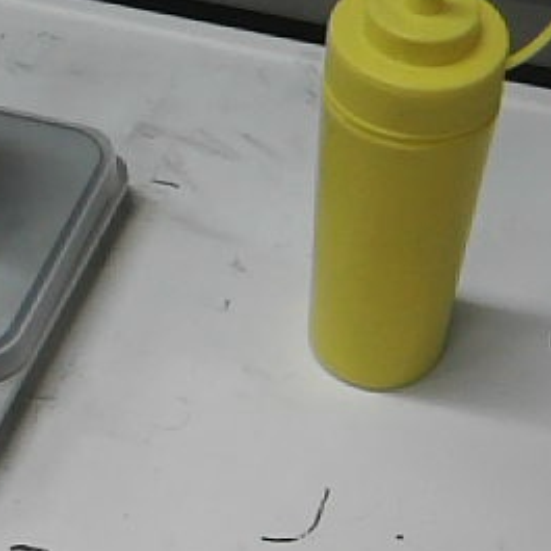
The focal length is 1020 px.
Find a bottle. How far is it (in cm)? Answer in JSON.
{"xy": [416, 46], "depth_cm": 32.6}
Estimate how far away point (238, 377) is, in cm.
46.4
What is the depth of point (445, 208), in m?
0.371
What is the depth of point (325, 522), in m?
0.425
